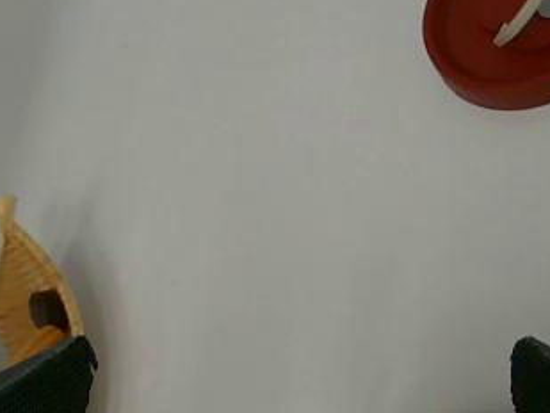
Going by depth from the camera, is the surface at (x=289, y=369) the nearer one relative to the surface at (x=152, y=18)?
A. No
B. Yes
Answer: B
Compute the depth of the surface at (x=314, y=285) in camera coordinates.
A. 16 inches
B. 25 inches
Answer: A
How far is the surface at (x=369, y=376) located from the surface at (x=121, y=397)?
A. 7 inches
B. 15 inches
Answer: A
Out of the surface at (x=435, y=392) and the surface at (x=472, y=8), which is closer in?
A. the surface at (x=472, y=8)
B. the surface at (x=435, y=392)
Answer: B
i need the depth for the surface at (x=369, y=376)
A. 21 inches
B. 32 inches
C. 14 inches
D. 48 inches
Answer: C
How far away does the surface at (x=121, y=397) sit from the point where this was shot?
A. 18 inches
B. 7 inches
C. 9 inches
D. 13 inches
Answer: A
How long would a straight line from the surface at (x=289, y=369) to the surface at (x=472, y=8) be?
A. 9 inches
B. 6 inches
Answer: A
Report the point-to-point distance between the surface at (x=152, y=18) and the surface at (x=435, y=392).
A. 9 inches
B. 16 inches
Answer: B
